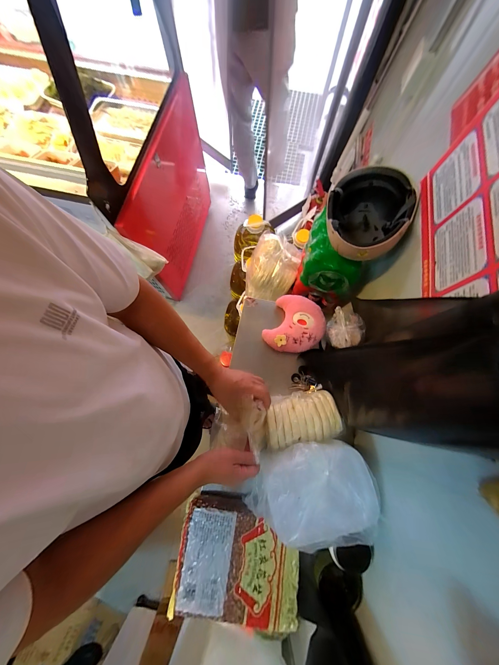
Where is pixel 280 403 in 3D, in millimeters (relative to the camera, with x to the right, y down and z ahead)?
(82, 186, 585)

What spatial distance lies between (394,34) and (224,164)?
139.9cm

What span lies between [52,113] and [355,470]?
6.319 ft

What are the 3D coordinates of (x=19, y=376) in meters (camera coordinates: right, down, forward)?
(-0.189, 0.036, 0.184)

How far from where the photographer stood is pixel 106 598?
119.0cm

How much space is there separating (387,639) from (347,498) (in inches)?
9.18

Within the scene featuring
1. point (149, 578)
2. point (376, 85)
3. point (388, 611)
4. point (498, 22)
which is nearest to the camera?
point (388, 611)

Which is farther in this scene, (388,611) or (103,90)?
(103,90)

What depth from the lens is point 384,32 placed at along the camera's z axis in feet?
3.233

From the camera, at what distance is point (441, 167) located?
511mm

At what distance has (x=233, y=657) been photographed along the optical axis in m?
0.894

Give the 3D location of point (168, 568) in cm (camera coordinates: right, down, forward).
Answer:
(-44.4, 128.5, 122.0)

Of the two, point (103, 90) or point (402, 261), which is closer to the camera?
point (402, 261)

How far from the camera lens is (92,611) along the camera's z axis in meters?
1.266

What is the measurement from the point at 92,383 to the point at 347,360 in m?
0.494

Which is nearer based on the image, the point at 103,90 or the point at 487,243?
the point at 487,243

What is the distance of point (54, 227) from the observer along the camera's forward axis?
0.235m

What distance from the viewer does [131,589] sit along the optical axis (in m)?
1.207

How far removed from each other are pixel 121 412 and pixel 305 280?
708 mm

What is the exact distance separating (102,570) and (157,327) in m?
0.370

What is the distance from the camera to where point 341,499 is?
0.454 metres

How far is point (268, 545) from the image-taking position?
1.756 ft

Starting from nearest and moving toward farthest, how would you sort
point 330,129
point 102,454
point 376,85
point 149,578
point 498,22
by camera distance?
1. point 102,454
2. point 498,22
3. point 376,85
4. point 149,578
5. point 330,129
